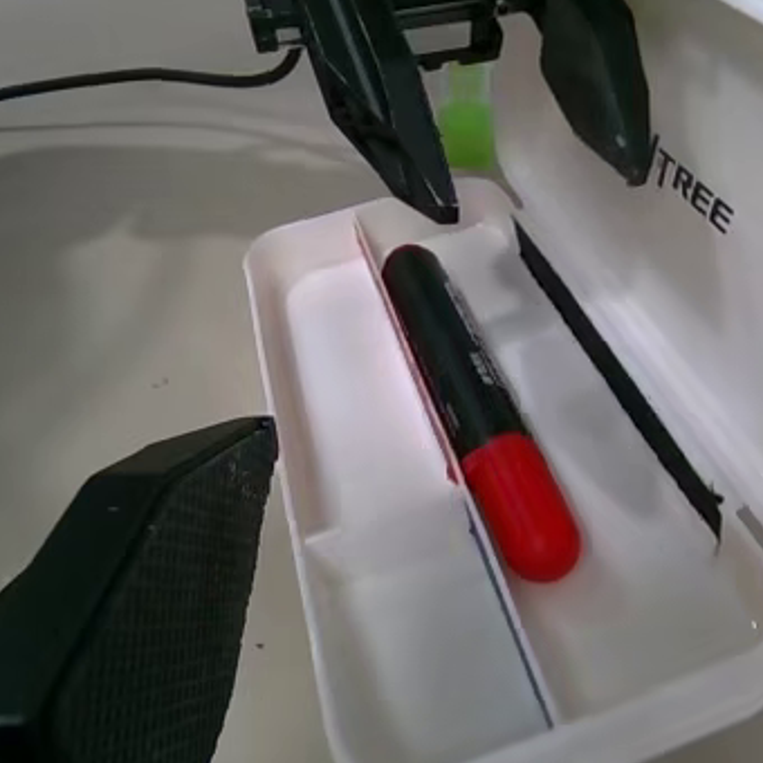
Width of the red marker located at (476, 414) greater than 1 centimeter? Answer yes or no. Yes.
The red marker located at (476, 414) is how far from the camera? 22.2 centimeters.
